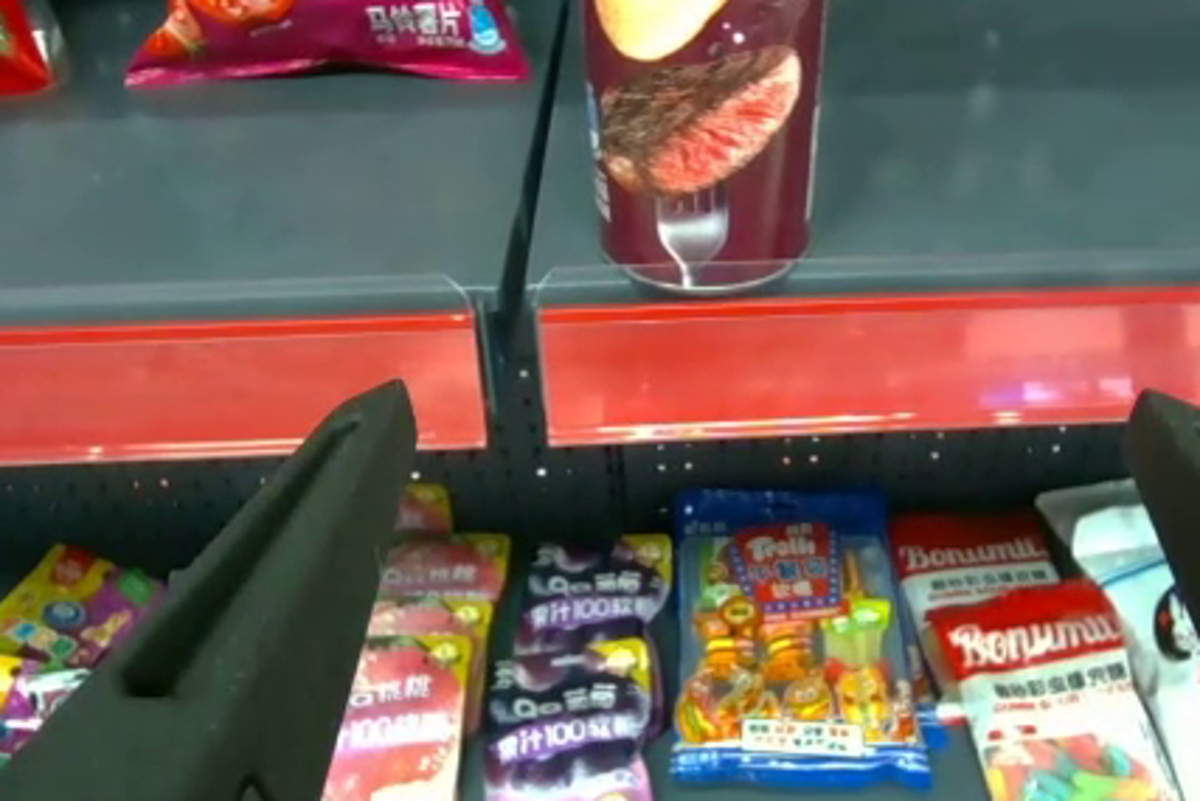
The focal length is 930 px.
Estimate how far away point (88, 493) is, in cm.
71.7
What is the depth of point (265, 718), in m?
0.081
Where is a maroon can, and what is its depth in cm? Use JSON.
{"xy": [703, 7], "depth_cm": 21.4}
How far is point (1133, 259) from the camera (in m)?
0.279
